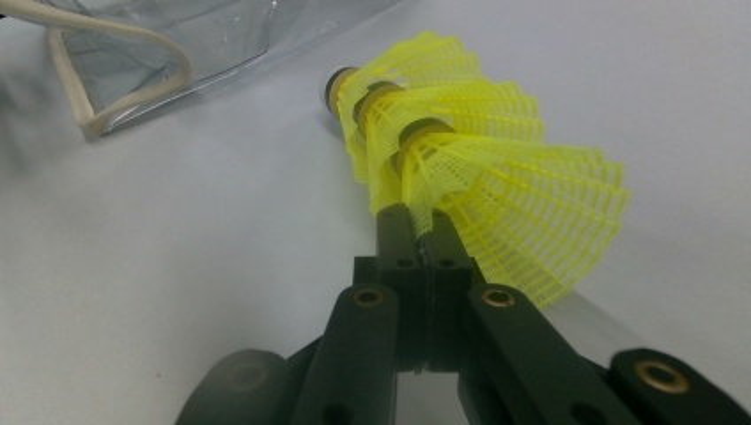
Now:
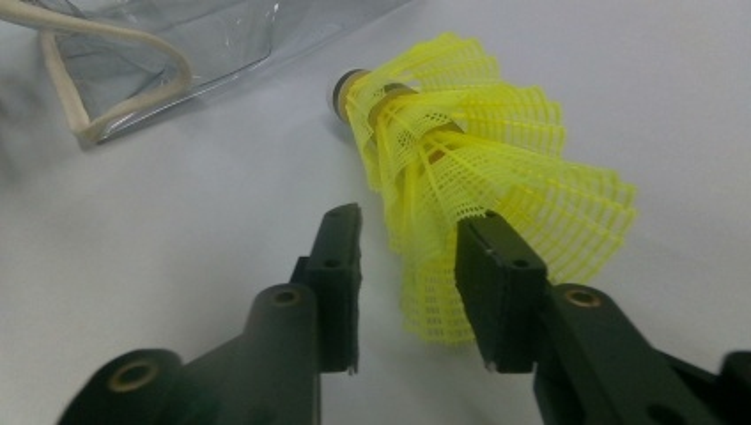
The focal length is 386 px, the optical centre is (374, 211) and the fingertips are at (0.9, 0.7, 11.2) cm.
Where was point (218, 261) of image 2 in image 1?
[216, 250]
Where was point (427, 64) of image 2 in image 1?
[413, 62]
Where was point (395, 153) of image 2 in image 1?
[380, 147]
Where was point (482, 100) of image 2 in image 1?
[463, 95]
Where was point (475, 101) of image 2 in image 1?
[458, 97]
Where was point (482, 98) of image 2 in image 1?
[462, 92]
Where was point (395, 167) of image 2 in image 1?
[380, 159]
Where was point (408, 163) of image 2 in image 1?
[390, 155]
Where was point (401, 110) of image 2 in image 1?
[388, 106]
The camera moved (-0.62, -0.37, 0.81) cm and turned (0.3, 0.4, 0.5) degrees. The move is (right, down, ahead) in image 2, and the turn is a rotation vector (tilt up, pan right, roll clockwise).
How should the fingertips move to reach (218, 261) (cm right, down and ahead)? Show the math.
Match in image 1: (216, 250)
Lens distortion: small
Without the rotation = (216, 250) rotated by (-0.3, -0.4, -0.5) degrees = (213, 254)
Shift in y = 254 - 261 = -7 px, too small to triangulate
Depth by eye ≈ 15.3 cm
Right of the camera = (x - centre x) · depth / focal length = (218 - 374) · 15.3 / 386 = -6.2 cm
Down from the camera = (y - centre y) · depth / focal length = (261 - 211) · 15.3 / 386 = 2.0 cm
From the fingertips = (right, down, depth) - fingertips = (-6.2, 2.0, 15.3) - (0.9, 0.7, 11.2) = (-7.1, 1.3, 4.1) cm
If I closed now, would that point be between the fingertips? no
